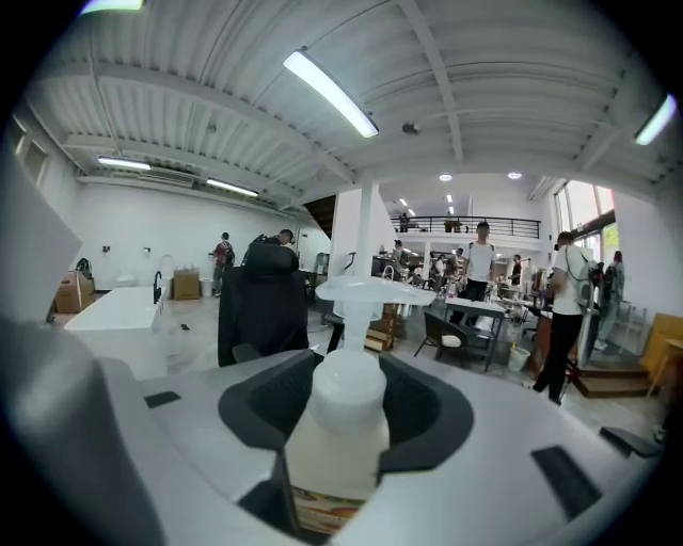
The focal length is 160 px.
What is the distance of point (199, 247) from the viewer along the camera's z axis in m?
3.45

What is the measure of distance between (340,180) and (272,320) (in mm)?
3122

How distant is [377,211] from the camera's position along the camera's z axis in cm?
301.8

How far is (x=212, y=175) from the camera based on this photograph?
2783 mm

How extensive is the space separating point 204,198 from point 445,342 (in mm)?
5803

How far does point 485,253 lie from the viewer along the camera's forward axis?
5.781 feet

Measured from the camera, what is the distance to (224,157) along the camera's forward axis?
2.27m

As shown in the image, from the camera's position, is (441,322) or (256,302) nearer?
(256,302)

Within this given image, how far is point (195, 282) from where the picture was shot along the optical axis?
10.593 feet

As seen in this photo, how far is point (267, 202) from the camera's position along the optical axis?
446.7 cm

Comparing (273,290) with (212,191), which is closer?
(273,290)

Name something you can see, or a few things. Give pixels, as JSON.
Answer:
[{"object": "soap dispenser", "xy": [345, 400]}]

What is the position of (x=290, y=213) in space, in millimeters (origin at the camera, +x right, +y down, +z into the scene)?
(-1828, -2062, 5141)

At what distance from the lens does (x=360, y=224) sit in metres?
2.81

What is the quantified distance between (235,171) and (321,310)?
11.571 feet

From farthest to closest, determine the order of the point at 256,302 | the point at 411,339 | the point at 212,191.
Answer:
the point at 212,191 > the point at 411,339 > the point at 256,302

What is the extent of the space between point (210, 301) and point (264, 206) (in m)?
3.10

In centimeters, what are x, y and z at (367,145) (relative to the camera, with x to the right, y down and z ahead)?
(35.3, -198.4, 208.2)
